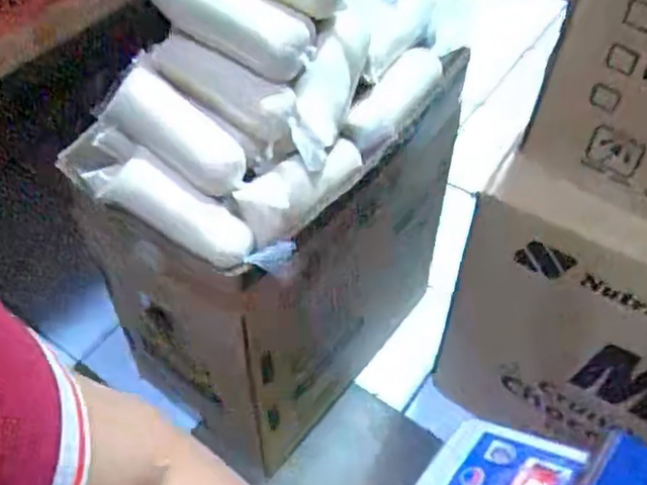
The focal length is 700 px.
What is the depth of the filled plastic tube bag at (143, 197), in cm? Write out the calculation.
Endpoints: (72, 143), (248, 261)
True size ~ 18.2 cm
Size in pixels = sqrt((248 - 72)**2 + (261 - 143)**2) = 212 px
Distance = focal length * true size / size in pixels = 700 * 18.2 / 212 = 60.1 cm
